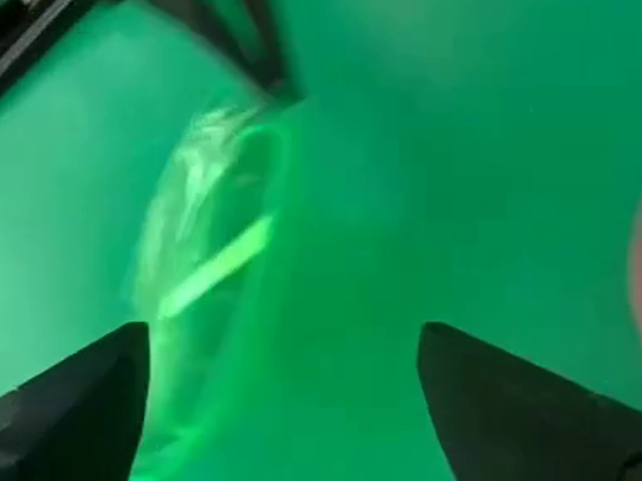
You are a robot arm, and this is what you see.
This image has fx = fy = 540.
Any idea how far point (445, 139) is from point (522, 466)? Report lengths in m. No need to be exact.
Approximately 0.17 m
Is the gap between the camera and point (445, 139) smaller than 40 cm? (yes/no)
Yes
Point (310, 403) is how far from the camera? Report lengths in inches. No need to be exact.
Approximately 9 in
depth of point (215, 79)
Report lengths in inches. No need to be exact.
Approximately 13 in
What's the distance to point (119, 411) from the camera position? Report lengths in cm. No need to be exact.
Approximately 8 cm
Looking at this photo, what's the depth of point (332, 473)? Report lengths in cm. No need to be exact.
Approximately 21 cm
